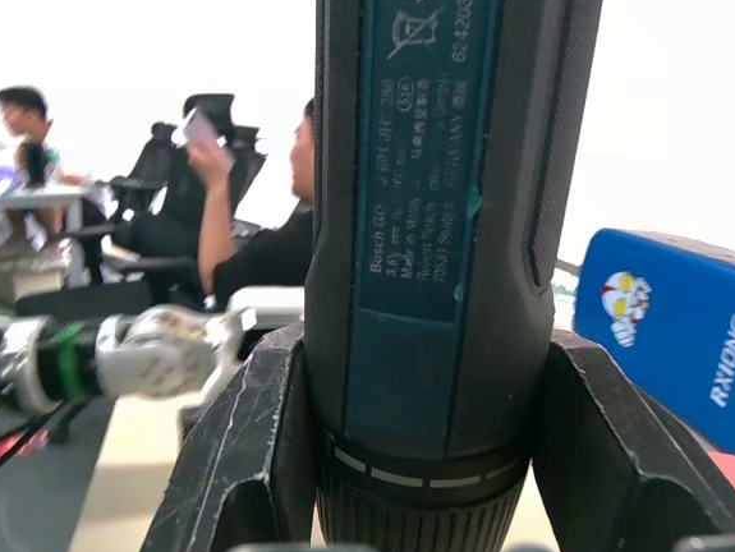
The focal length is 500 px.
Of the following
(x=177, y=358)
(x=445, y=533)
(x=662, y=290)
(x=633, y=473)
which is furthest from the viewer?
(x=662, y=290)

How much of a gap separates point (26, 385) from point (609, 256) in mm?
682

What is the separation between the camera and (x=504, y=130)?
55 mm

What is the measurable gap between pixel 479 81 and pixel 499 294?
0.025 meters

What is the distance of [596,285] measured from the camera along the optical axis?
0.714 m

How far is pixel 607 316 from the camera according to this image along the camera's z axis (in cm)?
68.2

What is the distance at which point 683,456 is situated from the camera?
56mm

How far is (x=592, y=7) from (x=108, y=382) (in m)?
0.396

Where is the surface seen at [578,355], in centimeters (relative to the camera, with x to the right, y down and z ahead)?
(3.0, 1.1, 7.0)

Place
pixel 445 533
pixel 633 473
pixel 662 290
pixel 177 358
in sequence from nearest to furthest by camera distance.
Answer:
pixel 633 473 < pixel 445 533 < pixel 177 358 < pixel 662 290

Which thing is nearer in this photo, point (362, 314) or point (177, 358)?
point (362, 314)

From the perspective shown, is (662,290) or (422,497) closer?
(422,497)

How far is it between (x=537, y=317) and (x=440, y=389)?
0.016 m

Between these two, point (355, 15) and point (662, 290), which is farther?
point (662, 290)

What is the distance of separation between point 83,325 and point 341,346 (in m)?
0.384

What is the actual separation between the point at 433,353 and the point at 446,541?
34 mm

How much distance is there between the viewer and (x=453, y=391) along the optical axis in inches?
2.52

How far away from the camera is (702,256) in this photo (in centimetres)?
54.6

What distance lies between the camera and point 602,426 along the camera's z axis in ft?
0.195

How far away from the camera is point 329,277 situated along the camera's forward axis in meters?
0.065

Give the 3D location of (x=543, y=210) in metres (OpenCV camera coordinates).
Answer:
(0.021, -0.008, 0.059)

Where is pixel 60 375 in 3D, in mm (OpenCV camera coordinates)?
(-220, 71, 363)

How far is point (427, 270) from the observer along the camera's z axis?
0.060m
